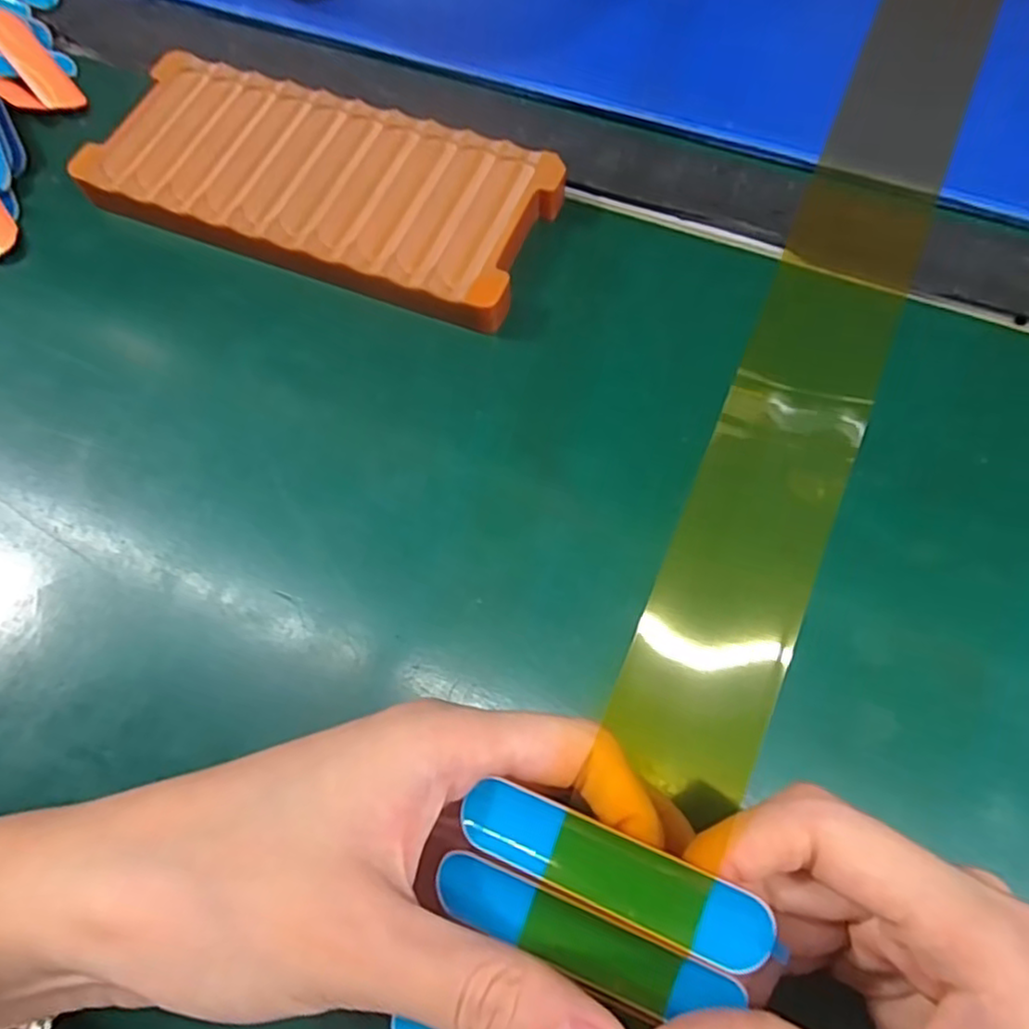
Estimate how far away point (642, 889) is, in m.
0.13
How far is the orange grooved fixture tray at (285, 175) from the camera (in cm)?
25.4
